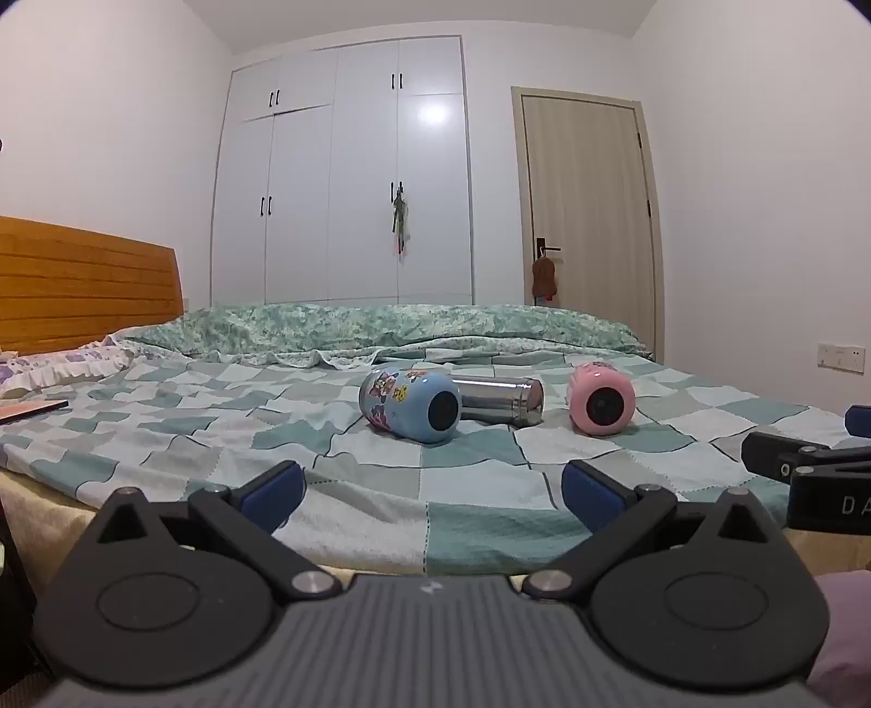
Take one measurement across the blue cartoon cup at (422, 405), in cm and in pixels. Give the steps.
Physical size ≈ 12.8 cm
Opposite edges: (358, 398), (460, 410)
Size in pixels = √((460 - 358)² + (410 - 398)²) = 103 px
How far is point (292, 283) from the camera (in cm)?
236.0
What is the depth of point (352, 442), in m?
0.425
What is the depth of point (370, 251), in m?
2.316
